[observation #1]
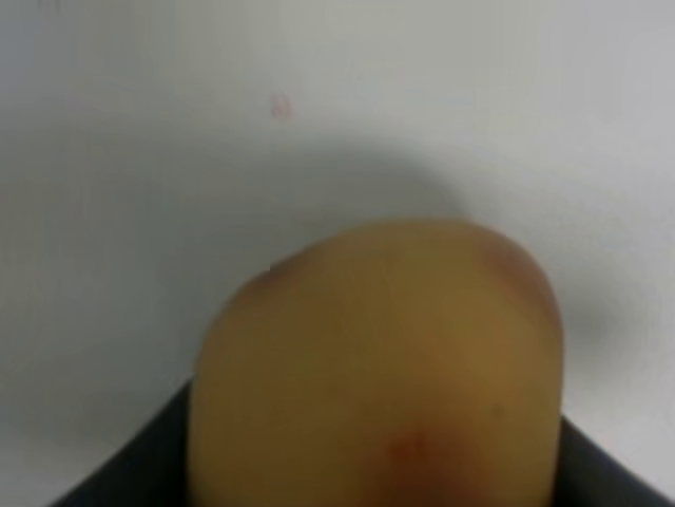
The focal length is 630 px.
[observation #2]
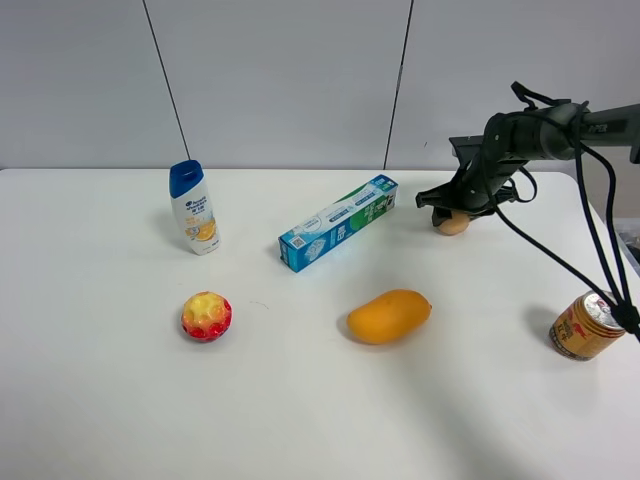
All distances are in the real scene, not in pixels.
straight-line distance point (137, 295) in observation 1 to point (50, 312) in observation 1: 0.7 in
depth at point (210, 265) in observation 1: 5.3 in
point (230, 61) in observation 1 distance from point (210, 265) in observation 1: 1.7 in
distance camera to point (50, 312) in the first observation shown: 5.4 in
